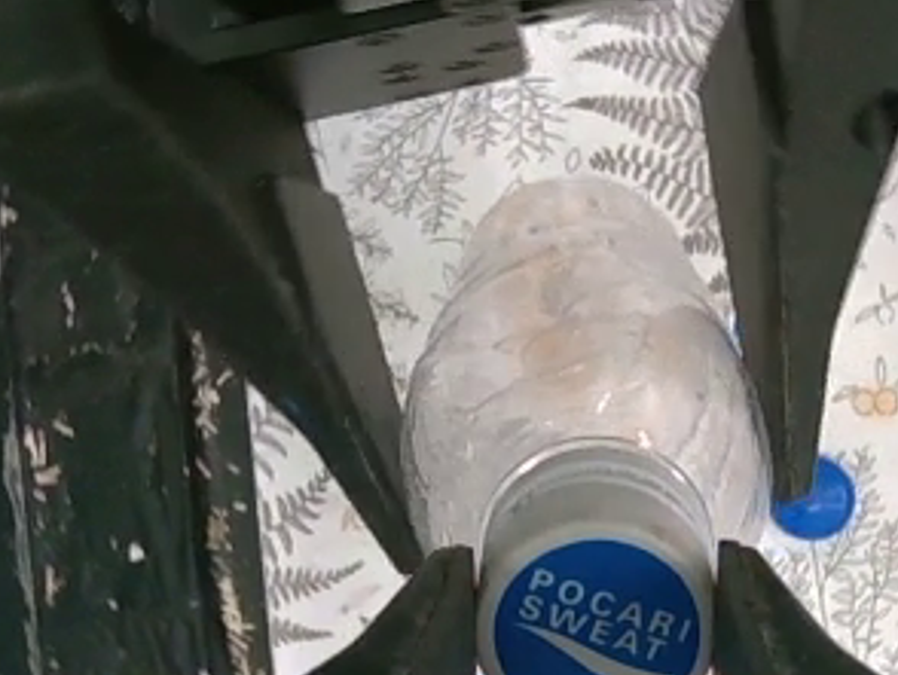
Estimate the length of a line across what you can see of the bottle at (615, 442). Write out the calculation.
Actual size ≈ 5.6 cm
Edges: (423, 532), (747, 381)
Size in the image = √((747 − 423)² + (532 − 381)²) = 357 px
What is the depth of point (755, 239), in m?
0.177
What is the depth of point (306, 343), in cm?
16.3
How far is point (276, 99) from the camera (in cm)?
17.7
